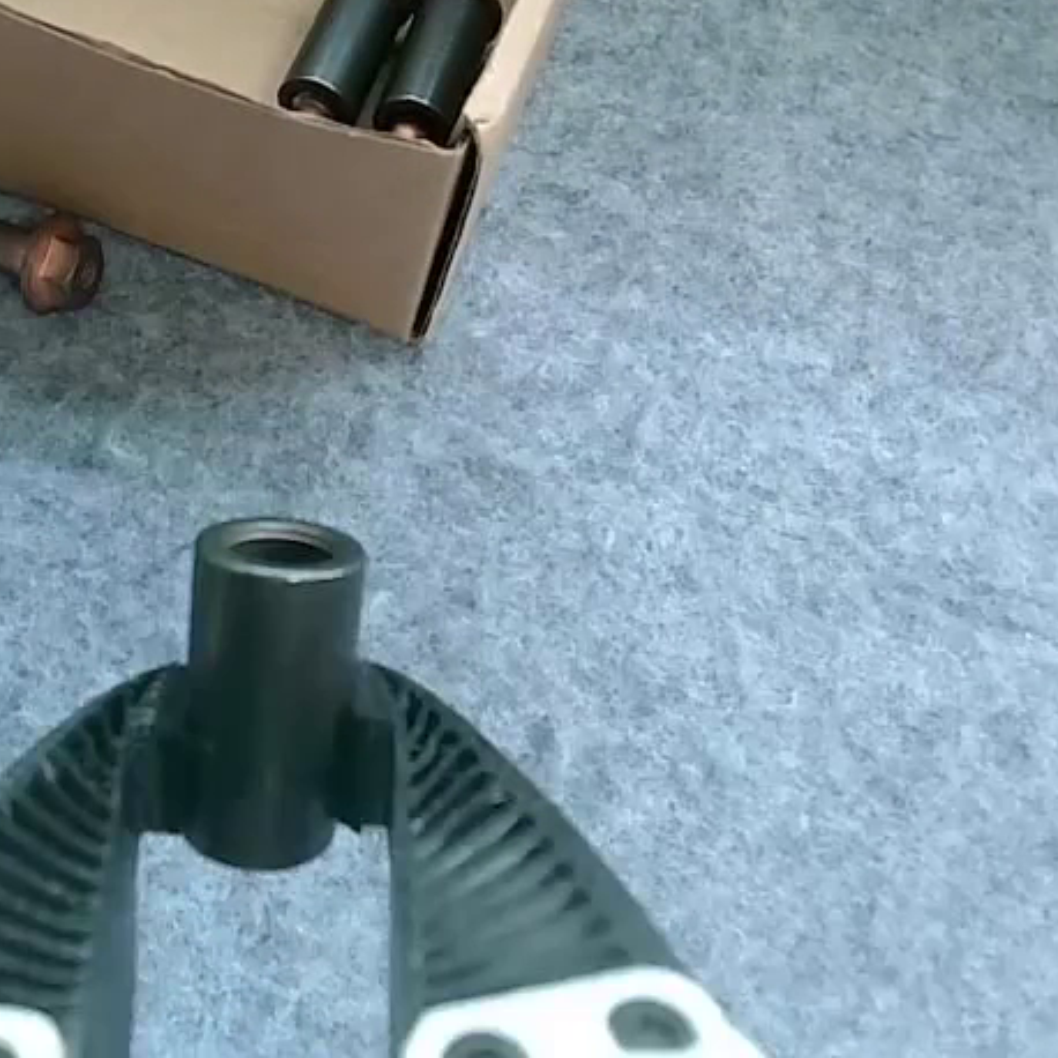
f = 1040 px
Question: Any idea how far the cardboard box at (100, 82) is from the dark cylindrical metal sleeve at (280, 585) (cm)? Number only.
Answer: 11

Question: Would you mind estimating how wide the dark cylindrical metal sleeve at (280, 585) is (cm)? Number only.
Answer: 2

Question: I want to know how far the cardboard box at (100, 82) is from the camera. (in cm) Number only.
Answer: 18

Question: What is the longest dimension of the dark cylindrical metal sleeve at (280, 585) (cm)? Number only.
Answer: 4

